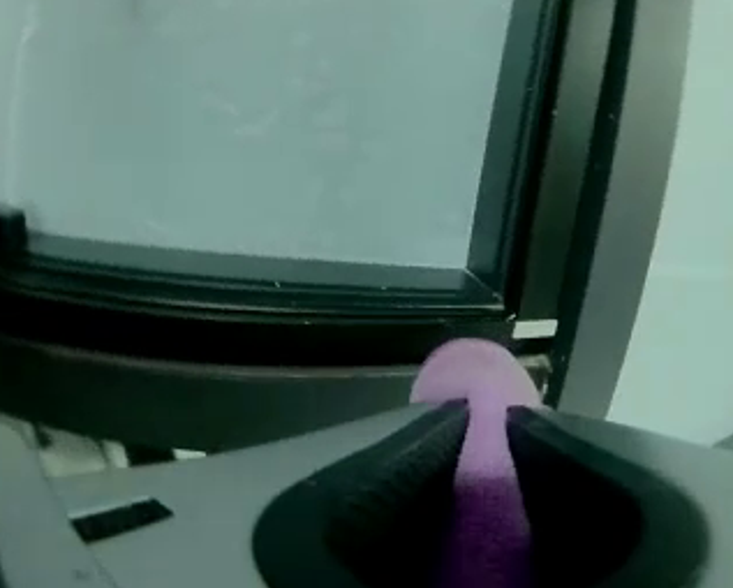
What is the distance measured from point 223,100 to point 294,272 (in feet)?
0.424

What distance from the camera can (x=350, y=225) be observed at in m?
0.270

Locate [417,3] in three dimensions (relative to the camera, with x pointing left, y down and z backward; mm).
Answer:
(-21, -211, -207)

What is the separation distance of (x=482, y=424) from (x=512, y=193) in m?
0.157

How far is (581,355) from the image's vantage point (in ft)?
0.690

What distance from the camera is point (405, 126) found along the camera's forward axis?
0.243 m

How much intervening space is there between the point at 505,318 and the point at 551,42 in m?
0.180

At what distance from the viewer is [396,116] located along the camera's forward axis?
0.240 meters

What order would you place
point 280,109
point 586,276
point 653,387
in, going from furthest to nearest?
point 653,387
point 280,109
point 586,276

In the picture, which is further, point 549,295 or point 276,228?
point 276,228

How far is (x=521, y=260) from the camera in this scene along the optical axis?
199 mm

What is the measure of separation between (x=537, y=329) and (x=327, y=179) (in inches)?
7.18

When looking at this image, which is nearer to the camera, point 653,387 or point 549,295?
point 549,295

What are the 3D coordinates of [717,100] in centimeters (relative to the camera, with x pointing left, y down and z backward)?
(-32.4, -18.2, -18.5)

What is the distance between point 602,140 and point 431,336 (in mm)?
163

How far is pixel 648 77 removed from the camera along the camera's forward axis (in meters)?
0.142

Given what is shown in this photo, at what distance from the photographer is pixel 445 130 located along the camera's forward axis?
0.802 ft

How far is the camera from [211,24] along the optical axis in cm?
21.1

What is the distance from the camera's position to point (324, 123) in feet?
0.790

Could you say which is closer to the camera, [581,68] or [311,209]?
[581,68]

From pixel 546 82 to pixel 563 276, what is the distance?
127mm

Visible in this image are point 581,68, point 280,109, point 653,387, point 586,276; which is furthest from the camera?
point 653,387

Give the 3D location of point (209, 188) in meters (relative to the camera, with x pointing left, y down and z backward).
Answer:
(0.116, -0.071, -0.255)
